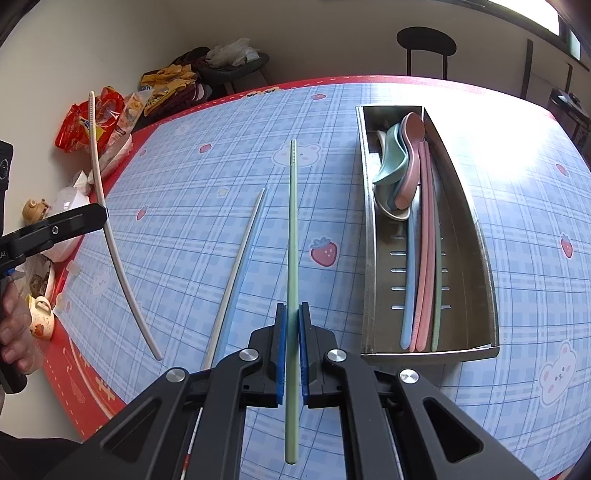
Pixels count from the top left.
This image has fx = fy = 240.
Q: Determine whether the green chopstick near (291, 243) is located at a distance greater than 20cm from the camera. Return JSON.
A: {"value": false}
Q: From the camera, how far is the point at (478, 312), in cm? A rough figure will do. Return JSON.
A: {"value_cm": 13}
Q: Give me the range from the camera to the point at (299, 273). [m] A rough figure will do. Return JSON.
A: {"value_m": 0.21}
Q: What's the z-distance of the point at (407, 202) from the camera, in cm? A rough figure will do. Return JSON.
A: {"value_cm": 20}
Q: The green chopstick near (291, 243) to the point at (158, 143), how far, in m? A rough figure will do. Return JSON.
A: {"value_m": 0.54}
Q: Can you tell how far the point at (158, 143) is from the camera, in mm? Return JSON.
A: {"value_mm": 490}
